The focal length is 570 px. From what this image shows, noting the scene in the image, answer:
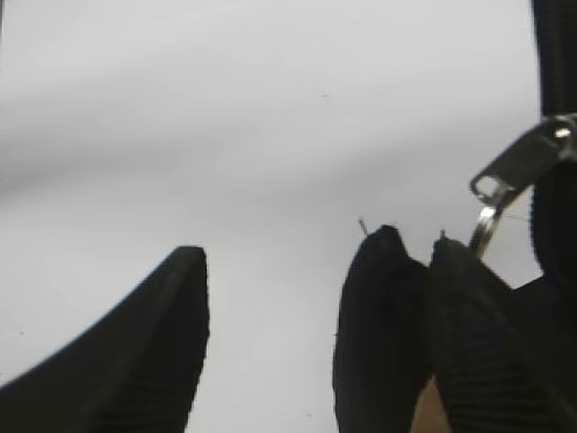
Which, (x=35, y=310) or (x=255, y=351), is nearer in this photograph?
(x=255, y=351)

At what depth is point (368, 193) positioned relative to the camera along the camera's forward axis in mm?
360

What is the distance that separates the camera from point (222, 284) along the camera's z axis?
35.5 centimetres

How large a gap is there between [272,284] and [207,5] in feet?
0.87

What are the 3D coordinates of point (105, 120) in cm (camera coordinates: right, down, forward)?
(-14.0, -7.4, 44.3)

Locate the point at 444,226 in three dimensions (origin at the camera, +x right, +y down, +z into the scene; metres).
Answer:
(0.093, 0.006, 0.338)

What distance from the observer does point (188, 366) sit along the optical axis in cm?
10.8

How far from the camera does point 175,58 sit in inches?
18.03

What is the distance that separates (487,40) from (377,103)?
9.5 cm

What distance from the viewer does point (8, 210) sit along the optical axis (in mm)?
422

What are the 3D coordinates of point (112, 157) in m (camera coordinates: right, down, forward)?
(-0.128, -0.044, 0.423)

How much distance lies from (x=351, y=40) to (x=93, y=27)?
0.762 ft

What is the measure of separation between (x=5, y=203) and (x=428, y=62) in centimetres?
32.1

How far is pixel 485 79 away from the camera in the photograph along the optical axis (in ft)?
1.25

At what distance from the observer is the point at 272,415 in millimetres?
312

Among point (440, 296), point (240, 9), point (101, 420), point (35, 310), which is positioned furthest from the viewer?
point (240, 9)

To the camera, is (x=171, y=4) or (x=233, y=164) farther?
(x=171, y=4)

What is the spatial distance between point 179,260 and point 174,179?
0.30 m

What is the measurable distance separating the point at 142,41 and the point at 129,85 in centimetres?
4.8

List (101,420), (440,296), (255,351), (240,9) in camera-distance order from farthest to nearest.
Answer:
(240,9)
(255,351)
(440,296)
(101,420)

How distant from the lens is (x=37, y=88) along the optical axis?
1.569 ft

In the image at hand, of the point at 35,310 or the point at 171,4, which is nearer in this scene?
the point at 35,310

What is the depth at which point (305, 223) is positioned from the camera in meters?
0.36
